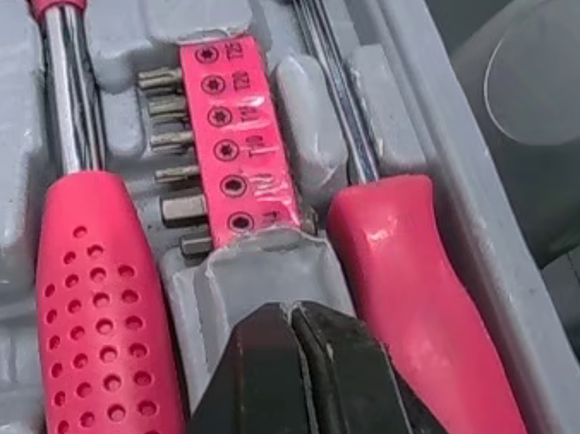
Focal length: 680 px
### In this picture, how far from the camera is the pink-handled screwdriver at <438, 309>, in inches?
4.5

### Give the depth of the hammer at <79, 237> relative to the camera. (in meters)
0.112

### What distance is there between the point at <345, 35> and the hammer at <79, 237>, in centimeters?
7.4

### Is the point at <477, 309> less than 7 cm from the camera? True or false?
False

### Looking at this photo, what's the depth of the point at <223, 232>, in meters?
0.118

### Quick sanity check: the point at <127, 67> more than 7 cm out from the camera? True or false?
True

